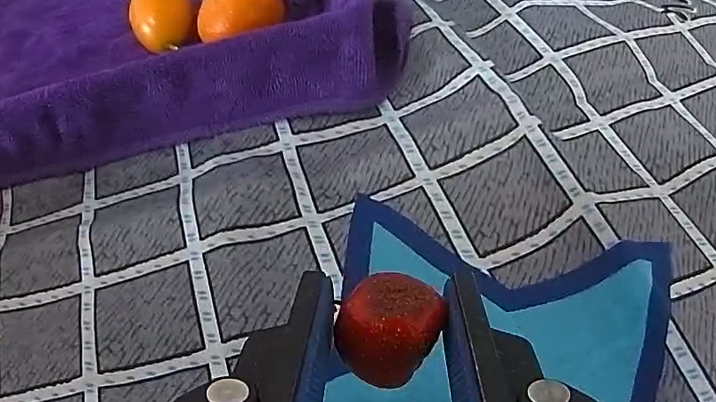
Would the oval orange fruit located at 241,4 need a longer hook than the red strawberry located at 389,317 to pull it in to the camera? yes
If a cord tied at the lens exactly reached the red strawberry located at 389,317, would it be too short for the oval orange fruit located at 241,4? yes
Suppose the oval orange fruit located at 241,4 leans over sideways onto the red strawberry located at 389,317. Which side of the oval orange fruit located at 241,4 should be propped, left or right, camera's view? right
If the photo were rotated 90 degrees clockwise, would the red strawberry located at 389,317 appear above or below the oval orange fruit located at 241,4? below
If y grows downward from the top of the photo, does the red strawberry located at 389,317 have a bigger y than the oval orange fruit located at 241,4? yes
